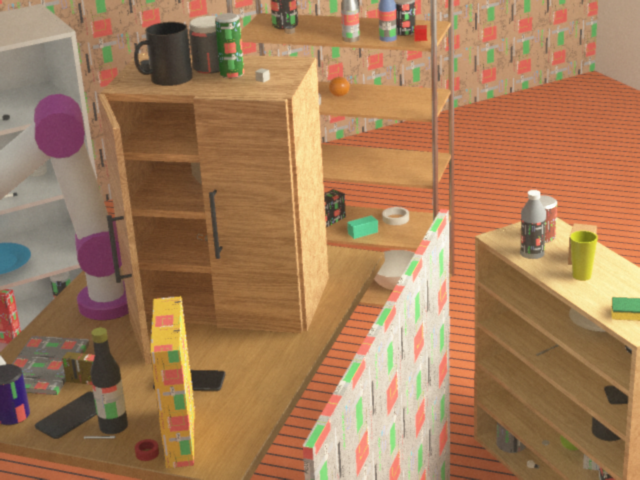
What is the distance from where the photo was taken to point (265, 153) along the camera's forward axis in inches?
107.89

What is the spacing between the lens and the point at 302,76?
2793mm

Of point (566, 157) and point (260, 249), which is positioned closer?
point (260, 249)

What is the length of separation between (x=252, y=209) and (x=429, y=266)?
484 mm

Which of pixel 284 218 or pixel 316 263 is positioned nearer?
pixel 284 218

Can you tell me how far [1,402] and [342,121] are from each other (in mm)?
3319

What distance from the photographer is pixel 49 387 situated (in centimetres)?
278.1

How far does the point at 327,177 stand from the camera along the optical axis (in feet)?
14.129

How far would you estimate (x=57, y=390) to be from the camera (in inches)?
109.32

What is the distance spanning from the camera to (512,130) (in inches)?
227.35

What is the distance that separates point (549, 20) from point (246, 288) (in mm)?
3625

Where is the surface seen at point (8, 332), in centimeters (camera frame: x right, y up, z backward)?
(-94.8, -28.1, -390.2)

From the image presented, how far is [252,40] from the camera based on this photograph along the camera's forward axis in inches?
163.18

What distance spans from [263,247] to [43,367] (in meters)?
0.557

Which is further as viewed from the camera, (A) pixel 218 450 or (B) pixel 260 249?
(B) pixel 260 249

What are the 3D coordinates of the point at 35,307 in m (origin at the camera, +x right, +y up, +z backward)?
(-0.912, -0.216, -4.110)

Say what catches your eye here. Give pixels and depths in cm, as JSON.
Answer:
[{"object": "can", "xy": [229, 45], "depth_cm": 276.5}, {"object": "bottle", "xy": [107, 386], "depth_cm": 258.5}]

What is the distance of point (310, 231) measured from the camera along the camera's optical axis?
9.617 feet
